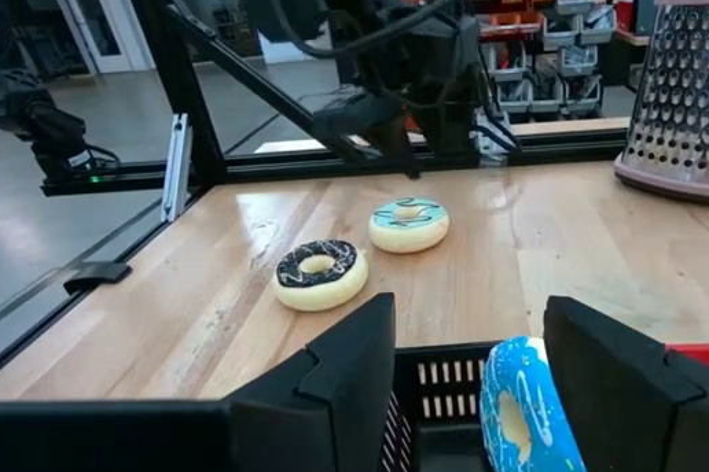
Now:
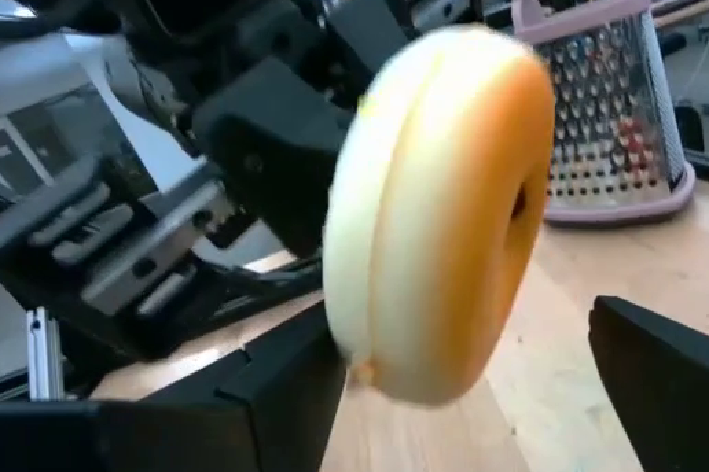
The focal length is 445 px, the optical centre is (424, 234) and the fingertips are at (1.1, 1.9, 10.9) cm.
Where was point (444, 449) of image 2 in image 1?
[471, 305]
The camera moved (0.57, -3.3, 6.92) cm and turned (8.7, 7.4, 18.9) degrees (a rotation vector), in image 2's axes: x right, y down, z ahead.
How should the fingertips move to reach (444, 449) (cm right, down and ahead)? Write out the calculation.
In image 1: (471, 305)
Lens distortion: small
With the camera's turn undone = (471, 305) rotated by (-8.7, -7.4, -18.9) degrees = (447, 364)
Shift in y = 364 − 449 = -85 px
Pixels from centre = 364 − 234 = 130 px
Depth = (focal length × move down − pixels from centre × move ahead) ÷ shift = (445 × (-3.3) − 130 × 6.92) ÷ (-85) = (-1468.5 − 899.6) ÷ (-85) = -2368.1 ÷ (-85) = 27.9 cm
Right of the camera = (x − centre x) × depth ÷ focal length = (444 − 424) × 27.9 ÷ 445 = 1.3 cm
Down from the camera = (y − centre y) × depth ÷ focal length = (449 − 234) × 27.9 ÷ 445 = 13.5 cm
Offset = (right, down, depth) − fingertips = (1.3, 13.5, 27.9) − (1.1, 1.9, 10.9) = (0.2, 11.6, 17.0) cm
Between the fingers? no
